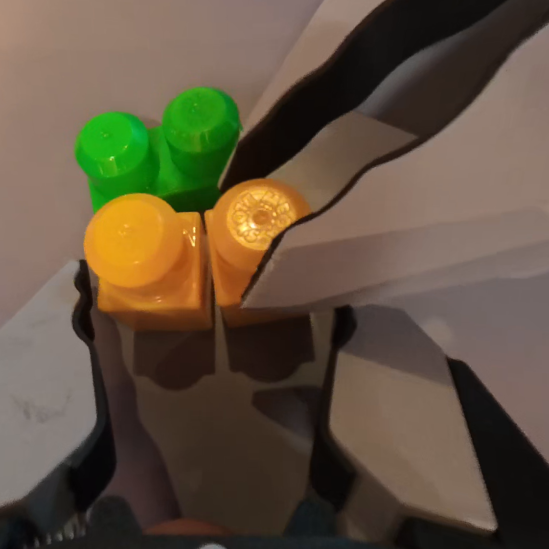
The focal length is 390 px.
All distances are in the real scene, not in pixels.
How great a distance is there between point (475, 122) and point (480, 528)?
6.0 cm

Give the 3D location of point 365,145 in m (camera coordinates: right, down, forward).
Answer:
(0.035, -0.053, 0.176)

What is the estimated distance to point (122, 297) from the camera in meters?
0.108

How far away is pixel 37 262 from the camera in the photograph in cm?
15.4

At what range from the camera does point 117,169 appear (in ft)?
0.419

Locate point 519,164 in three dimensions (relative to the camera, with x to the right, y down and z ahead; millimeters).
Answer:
(32, -14, 60)

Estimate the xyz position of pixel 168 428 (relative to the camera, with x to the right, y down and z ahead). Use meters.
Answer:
(-0.040, 0.057, 0.137)

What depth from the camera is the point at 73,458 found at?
2.39 inches

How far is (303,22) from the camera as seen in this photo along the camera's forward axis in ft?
0.642

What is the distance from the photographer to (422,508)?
0.063m

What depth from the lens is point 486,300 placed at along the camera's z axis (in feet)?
0.515

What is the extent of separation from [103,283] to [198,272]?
0.028 m

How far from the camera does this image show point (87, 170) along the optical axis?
12.9 centimetres

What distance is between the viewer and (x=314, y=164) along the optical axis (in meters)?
0.172

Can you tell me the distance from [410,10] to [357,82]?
0.051ft
